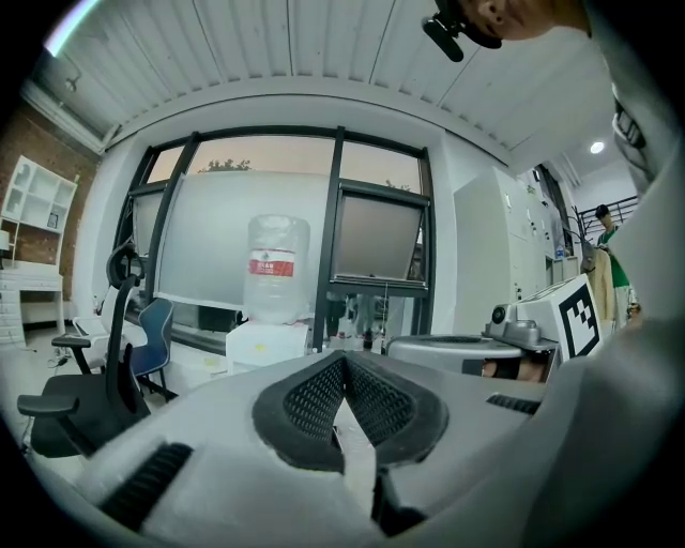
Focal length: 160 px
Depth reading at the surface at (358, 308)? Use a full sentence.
The range from the camera to the surface at (358, 308) is 1.50 meters.
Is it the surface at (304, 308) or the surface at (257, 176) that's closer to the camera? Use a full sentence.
Depth-wise, of the surface at (304, 308) and the surface at (257, 176), the nearer is the surface at (304, 308).
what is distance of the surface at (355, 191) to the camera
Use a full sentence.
The surface at (355, 191) has a depth from the camera of 1.26 meters.
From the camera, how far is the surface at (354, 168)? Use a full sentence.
The camera sees the surface at (354, 168) at a depth of 1.35 meters.
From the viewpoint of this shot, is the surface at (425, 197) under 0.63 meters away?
No
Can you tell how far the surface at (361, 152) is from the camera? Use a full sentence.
Along the camera's viewing axis, the surface at (361, 152) is 1.38 meters out.
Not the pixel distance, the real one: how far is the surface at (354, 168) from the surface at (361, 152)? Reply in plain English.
Straight-line distance, the surface at (354, 168) to the surface at (361, 152): 0.23 meters.
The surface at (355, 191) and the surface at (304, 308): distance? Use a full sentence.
distance from the surface at (355, 191) to the surface at (304, 308) is roughly 1.05 meters
